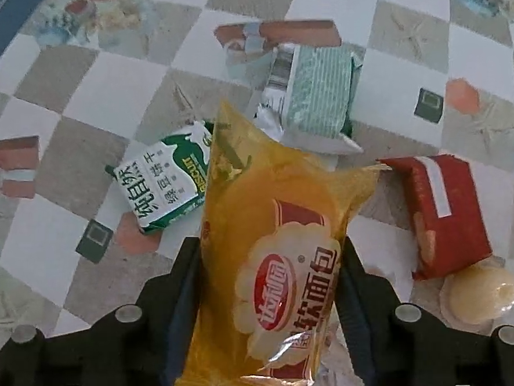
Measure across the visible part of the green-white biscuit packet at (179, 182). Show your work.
Physical size ≈ 4.5 cm
Edge pixels: (157, 141), (194, 208)
Size in the image = √((194 - 157)² + (208 - 141)²) = 77 px
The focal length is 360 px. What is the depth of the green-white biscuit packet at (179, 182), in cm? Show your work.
Distance from the camera = focal length · physical size / size in the image = 360 · 4.5 / 77 = 21.0 cm
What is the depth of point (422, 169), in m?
0.191
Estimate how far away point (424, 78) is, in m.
0.243
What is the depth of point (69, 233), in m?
0.207
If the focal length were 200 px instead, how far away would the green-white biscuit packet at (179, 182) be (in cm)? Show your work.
Distance from the camera = focal length · physical size / size in the image = 200 · 4.5 / 77 = 11.7 cm
